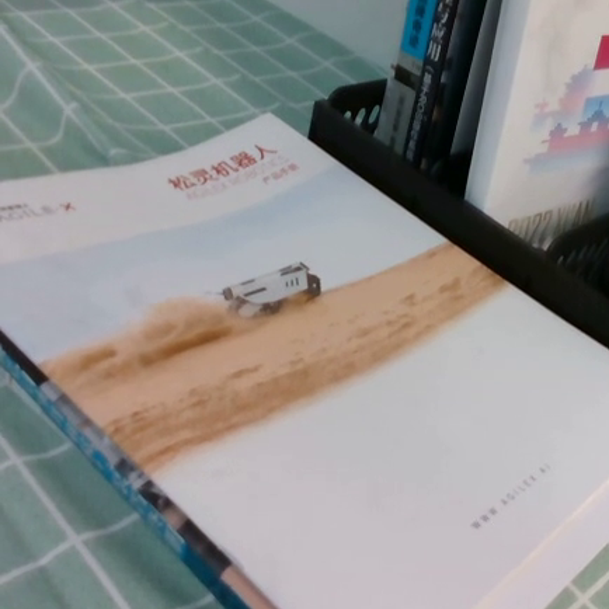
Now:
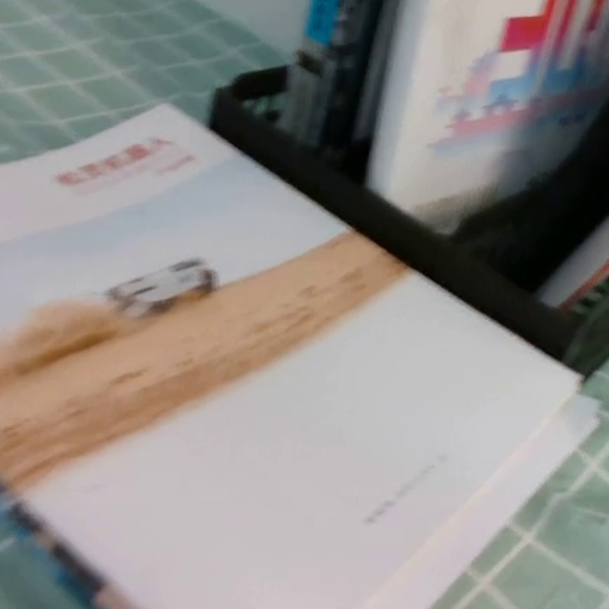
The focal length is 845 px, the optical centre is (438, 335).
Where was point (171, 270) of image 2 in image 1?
[279, 273]
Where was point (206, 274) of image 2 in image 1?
[312, 279]
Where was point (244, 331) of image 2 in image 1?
[350, 335]
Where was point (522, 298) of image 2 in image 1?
out of view
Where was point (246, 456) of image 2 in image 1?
[349, 456]
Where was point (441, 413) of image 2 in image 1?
[538, 426]
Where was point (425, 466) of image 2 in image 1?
[522, 478]
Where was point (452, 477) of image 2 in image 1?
[548, 491]
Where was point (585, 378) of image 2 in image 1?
out of view
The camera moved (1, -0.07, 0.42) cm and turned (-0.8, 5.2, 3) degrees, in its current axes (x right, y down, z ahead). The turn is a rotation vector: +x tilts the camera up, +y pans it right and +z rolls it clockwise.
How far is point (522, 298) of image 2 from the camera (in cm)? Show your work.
Match in image 1: out of view, so can't triangulate
Depth by eye: about 39.4 cm
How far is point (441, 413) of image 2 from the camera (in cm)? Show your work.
Match in image 1: (538, 426)
Lens distortion: small
Corrected for the turn = (538, 426) rotated by (0.8, -5.2, -3) degrees = (465, 410)
Disparity in x = 465 - 441 = 24 px
Pixels from centre = 465 - 438 = 27 px
Depth = (focal length * move right - pixels from centre * move ahead) / disparity = (845 * 1 - 27 * 0.42) / 24 = (845 - 11.34) / 24 = 833.66 / 24 = 34.7 cm
